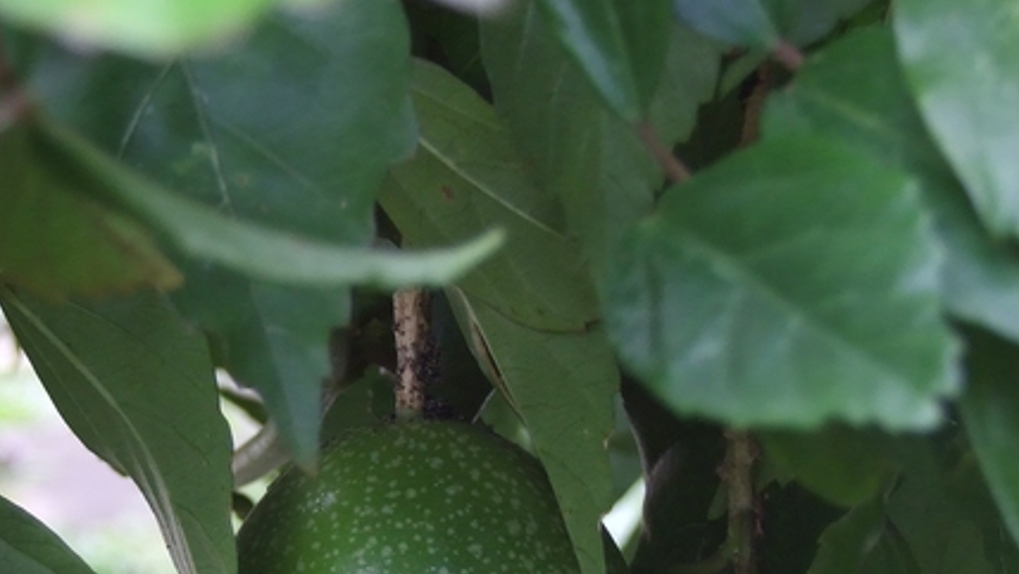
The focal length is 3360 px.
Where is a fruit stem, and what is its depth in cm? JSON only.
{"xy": [413, 351], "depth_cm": 51.0}
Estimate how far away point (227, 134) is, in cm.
38.3
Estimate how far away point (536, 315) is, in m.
0.42
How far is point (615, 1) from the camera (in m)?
0.37
